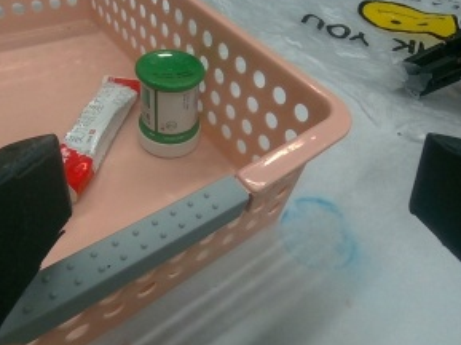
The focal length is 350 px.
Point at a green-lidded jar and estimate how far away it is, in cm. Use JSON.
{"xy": [169, 103], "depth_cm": 19.5}
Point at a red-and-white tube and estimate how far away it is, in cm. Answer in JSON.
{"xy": [94, 126], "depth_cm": 21.1}
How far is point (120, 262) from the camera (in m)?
0.090
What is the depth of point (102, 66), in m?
0.283
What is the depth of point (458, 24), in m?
0.424
